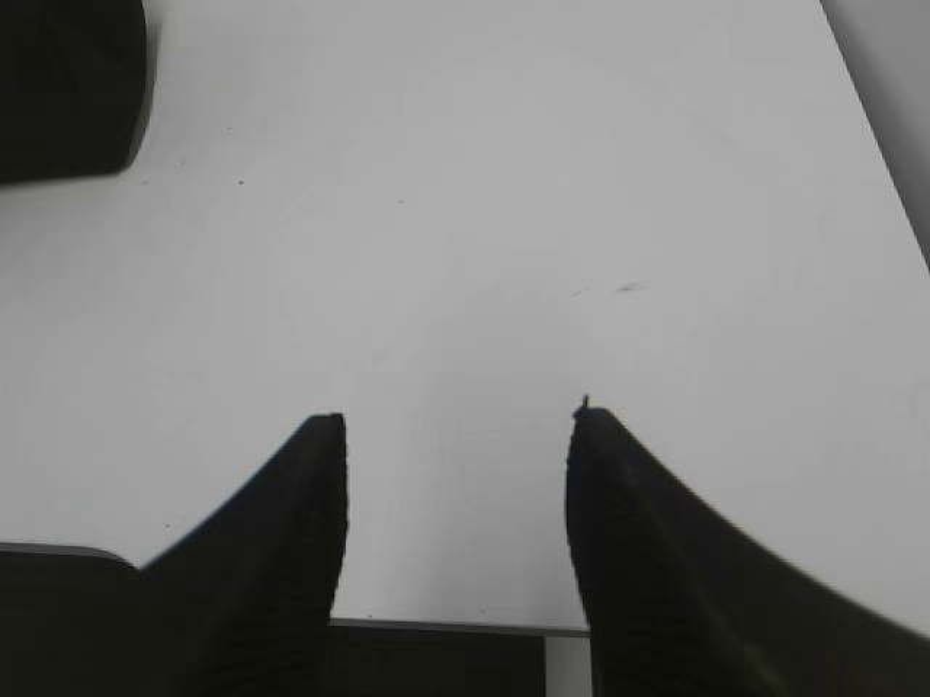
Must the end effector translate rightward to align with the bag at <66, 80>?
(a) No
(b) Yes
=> a
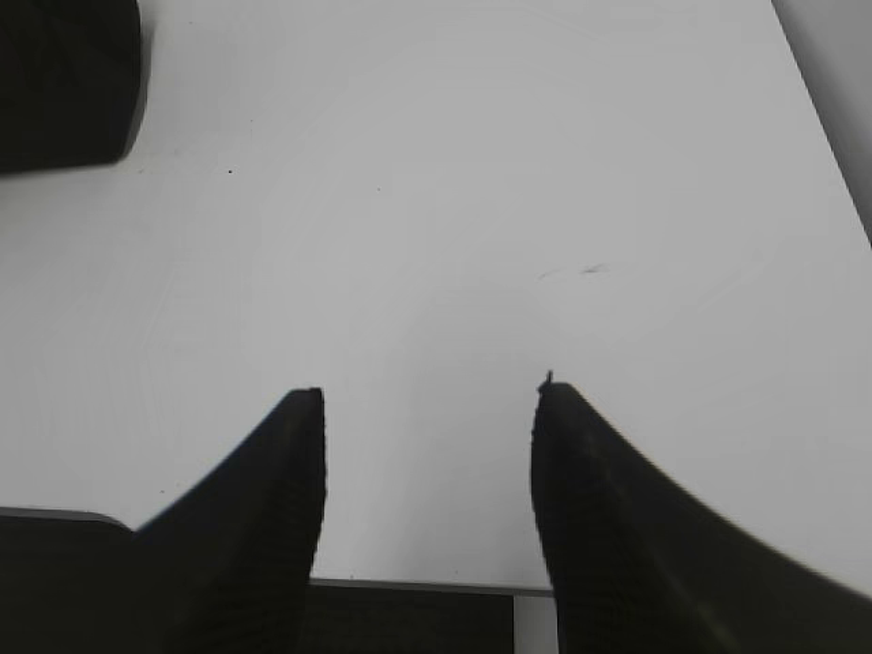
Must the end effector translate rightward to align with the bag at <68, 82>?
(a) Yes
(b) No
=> b
